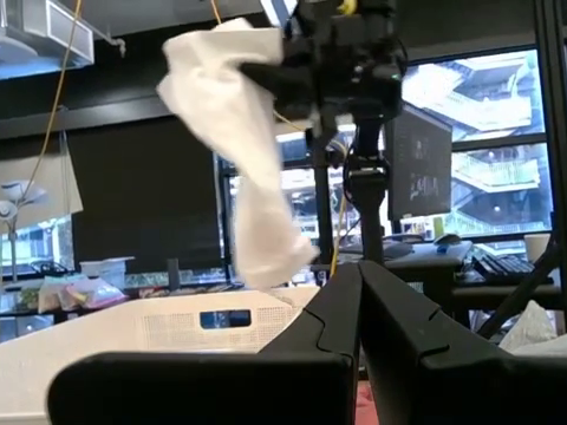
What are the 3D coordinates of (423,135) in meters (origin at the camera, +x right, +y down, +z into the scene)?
(0.492, -0.272, 1.308)

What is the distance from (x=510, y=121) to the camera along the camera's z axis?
9.899ft

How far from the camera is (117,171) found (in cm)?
353.4

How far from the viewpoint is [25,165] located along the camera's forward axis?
12.012 ft

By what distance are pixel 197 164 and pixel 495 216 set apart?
258.8 cm

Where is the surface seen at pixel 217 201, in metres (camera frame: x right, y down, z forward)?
(-0.560, -0.097, 3.385)

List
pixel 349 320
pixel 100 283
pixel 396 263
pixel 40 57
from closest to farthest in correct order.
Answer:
1. pixel 349 320
2. pixel 396 263
3. pixel 100 283
4. pixel 40 57

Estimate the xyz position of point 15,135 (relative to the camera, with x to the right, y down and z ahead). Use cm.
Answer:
(-242.1, -70.3, 365.9)

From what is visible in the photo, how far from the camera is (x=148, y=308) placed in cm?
61.1

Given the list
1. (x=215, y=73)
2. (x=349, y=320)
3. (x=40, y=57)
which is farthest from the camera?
(x=40, y=57)

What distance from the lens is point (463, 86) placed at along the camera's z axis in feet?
10.112

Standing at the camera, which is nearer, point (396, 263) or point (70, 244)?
point (396, 263)

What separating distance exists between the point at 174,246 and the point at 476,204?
2633mm

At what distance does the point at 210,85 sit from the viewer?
410 millimetres

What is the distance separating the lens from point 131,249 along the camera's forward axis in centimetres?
350.8

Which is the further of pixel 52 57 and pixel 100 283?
pixel 52 57

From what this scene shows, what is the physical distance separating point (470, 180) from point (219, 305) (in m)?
3.060

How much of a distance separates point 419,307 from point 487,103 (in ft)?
11.610

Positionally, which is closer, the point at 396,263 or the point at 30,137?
the point at 396,263

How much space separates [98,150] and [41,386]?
3520 millimetres

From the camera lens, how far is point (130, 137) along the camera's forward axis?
3527 millimetres

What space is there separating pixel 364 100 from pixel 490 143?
10.271 feet

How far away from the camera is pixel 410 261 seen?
4.428 feet
